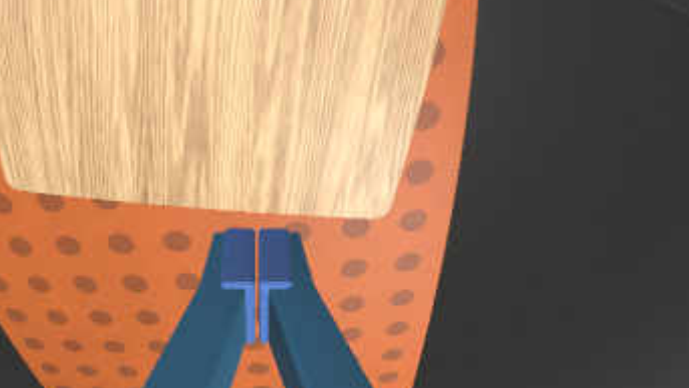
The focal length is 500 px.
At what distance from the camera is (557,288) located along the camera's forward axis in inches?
66.59

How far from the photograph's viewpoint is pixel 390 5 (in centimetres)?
35.7

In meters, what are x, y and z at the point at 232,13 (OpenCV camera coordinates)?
(-0.081, -0.133, 0.340)

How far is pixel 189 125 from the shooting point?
1.279 feet

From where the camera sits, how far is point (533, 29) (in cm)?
106.9

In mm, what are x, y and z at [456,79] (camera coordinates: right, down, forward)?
(97, -94, 406)

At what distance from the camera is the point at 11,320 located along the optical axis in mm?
507

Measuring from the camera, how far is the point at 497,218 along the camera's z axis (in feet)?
4.625

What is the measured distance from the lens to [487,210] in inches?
54.43

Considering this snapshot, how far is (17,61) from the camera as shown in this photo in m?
0.326

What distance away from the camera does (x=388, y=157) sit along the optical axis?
0.442 meters
